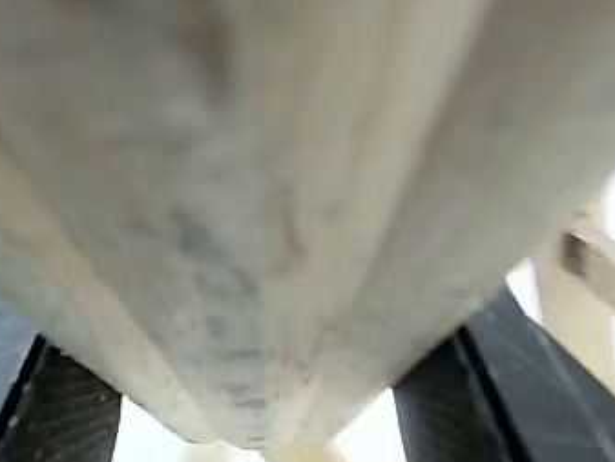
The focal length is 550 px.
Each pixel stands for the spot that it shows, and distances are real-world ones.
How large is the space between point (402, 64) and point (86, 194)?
24 millimetres

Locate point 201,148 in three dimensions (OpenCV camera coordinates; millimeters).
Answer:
(-7, -5, 35)

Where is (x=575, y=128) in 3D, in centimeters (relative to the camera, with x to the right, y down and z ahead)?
(1.7, -0.7, 3.7)

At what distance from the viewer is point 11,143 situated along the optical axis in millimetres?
35

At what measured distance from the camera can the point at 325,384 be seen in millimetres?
77

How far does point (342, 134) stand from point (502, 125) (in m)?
0.010

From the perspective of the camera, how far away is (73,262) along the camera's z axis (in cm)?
4.9

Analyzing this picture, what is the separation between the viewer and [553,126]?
0.122 ft

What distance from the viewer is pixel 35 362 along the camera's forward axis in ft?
0.199

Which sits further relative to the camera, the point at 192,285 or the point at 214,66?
the point at 192,285

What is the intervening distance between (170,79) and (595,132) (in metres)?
0.028

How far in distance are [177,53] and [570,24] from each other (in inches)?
0.84

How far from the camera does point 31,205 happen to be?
1.64 inches

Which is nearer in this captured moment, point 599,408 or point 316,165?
point 316,165

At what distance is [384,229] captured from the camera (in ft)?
0.152

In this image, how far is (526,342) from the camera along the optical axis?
0.067m

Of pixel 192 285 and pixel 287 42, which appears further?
pixel 192 285

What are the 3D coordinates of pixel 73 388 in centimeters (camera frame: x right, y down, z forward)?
(-2.9, 2.0, 6.8)

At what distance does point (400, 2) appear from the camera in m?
0.030

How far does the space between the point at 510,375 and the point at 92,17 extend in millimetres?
55
